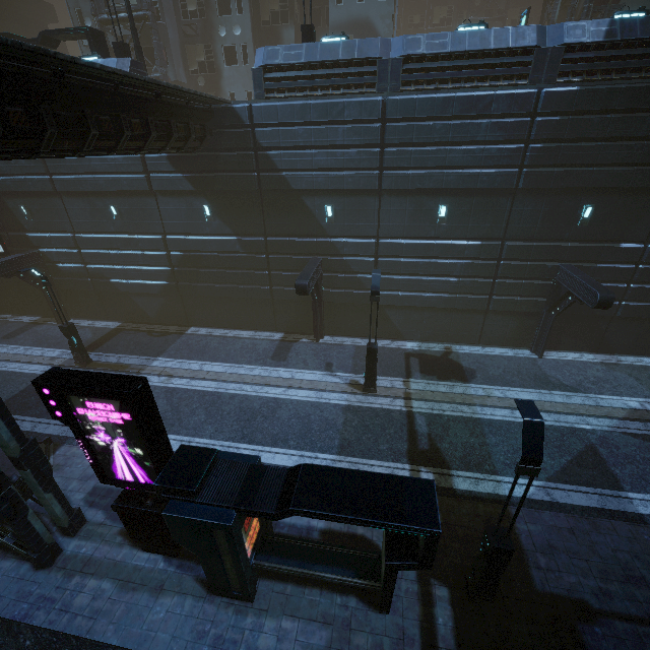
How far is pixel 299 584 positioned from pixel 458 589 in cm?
416

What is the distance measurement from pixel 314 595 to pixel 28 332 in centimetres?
2385

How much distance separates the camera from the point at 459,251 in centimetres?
1609

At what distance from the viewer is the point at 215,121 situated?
49.8ft

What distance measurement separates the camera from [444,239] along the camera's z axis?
16328mm

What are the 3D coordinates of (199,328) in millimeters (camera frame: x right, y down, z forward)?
(-8147, 231, 21109)

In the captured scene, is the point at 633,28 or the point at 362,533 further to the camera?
the point at 633,28

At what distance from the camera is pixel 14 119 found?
7262mm

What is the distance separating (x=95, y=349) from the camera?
1914cm

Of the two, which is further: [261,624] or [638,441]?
[638,441]

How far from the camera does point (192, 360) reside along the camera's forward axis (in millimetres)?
17969

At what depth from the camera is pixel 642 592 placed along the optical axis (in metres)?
8.28

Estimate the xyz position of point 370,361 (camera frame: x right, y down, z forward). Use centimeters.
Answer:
(200, 159, 1436)

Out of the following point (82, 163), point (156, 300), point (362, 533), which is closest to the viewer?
point (362, 533)

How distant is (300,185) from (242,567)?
14992mm

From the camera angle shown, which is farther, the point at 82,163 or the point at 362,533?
the point at 82,163

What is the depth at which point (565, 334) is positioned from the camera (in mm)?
17422

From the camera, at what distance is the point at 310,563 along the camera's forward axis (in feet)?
27.3

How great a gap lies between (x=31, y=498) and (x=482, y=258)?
64.6ft

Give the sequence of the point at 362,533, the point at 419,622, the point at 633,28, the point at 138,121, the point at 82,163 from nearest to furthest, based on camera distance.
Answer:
the point at 419,622
the point at 362,533
the point at 138,121
the point at 633,28
the point at 82,163

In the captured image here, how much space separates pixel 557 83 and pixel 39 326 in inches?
1235

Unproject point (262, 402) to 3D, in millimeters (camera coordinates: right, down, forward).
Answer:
(-2847, 3541, 14812)

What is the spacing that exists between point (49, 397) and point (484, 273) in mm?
17336
